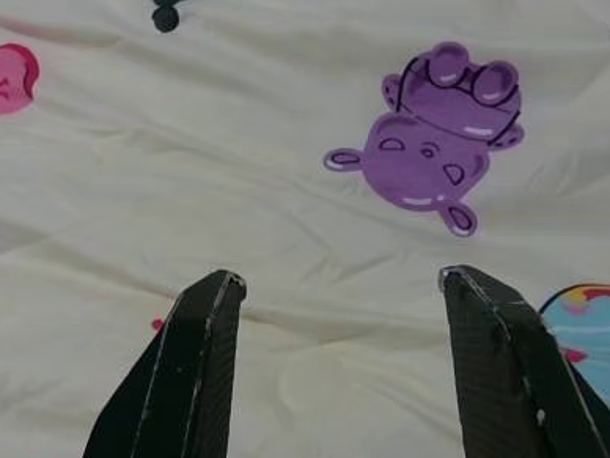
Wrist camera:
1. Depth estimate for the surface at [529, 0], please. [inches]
16.3 inches
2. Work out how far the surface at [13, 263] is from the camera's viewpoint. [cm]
39.0 centimeters
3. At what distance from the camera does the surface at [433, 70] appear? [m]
0.383 meters
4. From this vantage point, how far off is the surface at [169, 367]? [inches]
3.2 inches
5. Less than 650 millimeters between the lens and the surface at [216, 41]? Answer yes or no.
yes
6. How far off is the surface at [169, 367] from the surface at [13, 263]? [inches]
13.7 inches
